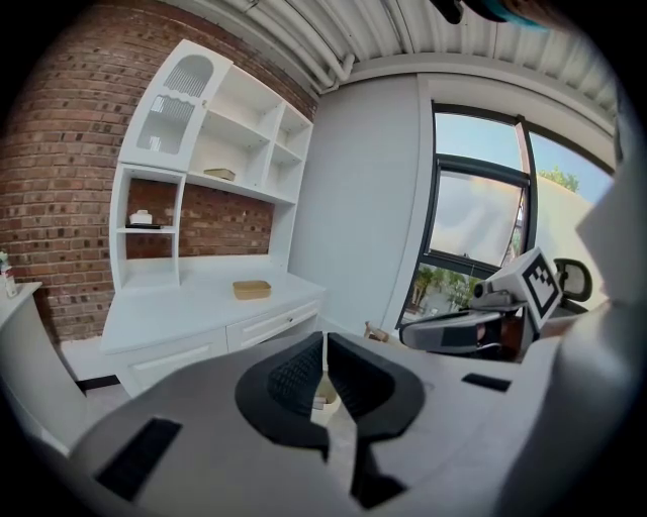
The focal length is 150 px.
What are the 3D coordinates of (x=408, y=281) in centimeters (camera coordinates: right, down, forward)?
(58.5, 15.5, 94.6)

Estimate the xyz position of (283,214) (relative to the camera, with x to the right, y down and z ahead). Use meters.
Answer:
(-0.296, -0.335, 1.120)

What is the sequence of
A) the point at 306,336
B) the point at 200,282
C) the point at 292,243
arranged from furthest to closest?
the point at 292,243, the point at 200,282, the point at 306,336

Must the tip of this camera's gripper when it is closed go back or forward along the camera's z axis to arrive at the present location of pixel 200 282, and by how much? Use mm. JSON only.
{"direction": "forward", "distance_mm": 541}

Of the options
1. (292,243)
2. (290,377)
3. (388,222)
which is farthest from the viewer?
(292,243)

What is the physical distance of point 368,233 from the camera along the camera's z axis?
1108 millimetres

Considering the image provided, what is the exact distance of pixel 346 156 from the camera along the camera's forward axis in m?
1.162

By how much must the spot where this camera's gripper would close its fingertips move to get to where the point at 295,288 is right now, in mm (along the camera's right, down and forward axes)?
(-162, 121, 756)

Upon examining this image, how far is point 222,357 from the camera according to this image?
6.2 cm

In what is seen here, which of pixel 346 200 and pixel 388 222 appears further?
pixel 346 200

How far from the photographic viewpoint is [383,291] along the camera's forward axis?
105.5 cm

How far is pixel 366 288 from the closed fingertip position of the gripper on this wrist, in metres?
1.083

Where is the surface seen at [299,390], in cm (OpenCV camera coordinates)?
(-1.3, 7.6, 7.1)

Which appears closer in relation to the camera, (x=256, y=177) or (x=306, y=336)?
(x=306, y=336)

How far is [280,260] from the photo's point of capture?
1.156 m

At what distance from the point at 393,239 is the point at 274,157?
40.98 inches

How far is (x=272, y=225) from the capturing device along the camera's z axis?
47.06 inches

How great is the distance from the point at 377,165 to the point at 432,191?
500 mm

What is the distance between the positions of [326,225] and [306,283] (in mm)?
566

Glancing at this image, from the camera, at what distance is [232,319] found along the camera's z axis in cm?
46.5

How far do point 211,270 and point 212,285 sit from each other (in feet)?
0.785

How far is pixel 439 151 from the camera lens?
3.187ft

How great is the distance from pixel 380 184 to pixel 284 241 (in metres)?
0.841

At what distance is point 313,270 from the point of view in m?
1.398

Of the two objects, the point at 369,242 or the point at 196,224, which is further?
the point at 369,242

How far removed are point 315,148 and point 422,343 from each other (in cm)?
169.7

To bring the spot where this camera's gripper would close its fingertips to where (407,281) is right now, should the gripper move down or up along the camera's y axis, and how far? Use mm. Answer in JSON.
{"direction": "down", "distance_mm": 102}
